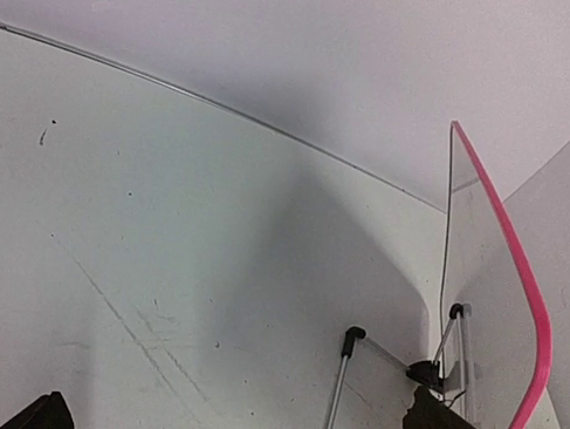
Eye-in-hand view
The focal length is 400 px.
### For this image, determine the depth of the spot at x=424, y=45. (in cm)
59.9 centimetres

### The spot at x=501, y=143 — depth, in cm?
79.7 centimetres

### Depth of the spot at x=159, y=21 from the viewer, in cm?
50.2 centimetres

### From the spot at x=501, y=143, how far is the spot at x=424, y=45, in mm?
341 millimetres

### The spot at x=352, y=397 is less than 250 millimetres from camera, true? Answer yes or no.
No

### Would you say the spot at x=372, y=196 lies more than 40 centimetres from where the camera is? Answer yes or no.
Yes

